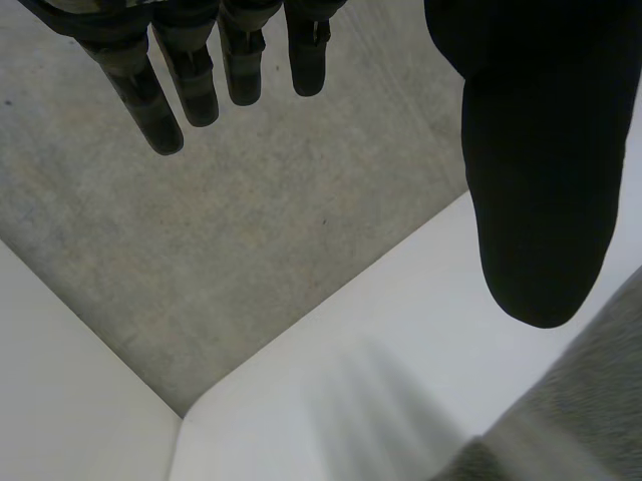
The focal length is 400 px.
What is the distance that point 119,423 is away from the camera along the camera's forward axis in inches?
18.63

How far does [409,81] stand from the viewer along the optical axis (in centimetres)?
58.9

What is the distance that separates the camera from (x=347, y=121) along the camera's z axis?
0.582 m

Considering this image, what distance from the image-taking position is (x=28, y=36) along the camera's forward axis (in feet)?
1.586

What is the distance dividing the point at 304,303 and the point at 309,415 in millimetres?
223

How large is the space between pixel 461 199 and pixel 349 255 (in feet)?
0.653

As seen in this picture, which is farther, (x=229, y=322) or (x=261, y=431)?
(x=229, y=322)

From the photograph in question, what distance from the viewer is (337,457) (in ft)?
1.135

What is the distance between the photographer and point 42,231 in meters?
0.529

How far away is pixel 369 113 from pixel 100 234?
1.384 ft

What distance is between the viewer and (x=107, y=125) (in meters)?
0.519

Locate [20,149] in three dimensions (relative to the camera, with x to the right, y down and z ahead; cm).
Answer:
(-39.0, -12.2, 50.5)

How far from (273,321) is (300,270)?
0.091m

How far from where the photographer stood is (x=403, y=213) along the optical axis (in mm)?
626

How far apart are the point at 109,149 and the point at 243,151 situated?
0.579ft

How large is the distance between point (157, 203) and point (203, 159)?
0.089 m

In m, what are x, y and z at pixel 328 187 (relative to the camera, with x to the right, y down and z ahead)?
(0.010, -0.084, 0.594)

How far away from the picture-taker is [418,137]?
608mm

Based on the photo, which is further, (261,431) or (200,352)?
(200,352)

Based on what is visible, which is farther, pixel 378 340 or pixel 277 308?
pixel 277 308

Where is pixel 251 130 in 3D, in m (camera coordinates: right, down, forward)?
(-0.100, -0.160, 0.557)
